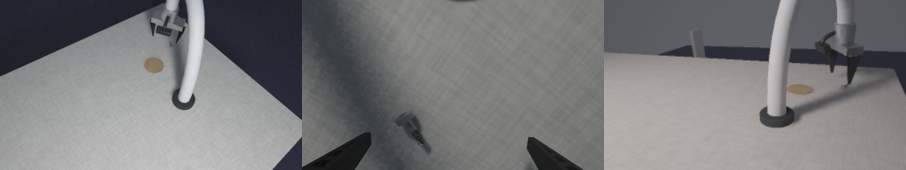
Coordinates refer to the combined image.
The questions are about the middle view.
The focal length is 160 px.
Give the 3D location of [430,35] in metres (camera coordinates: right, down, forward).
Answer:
(-0.016, -0.037, 0.120)

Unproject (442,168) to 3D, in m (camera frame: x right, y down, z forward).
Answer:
(-0.009, 0.076, 0.152)

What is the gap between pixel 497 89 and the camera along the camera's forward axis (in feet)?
0.435

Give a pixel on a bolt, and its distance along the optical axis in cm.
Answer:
[410, 126], 12.9 cm

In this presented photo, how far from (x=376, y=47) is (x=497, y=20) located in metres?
0.092

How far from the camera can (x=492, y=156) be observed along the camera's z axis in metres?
0.150

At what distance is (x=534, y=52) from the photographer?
125 mm

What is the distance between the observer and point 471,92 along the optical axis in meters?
0.133

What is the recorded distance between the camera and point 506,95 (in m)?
0.134

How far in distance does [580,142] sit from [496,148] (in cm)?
7.7

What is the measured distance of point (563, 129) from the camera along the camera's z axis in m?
0.144

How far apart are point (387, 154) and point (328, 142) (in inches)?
1.94

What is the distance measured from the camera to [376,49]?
0.400ft

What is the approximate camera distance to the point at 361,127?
0.139 meters
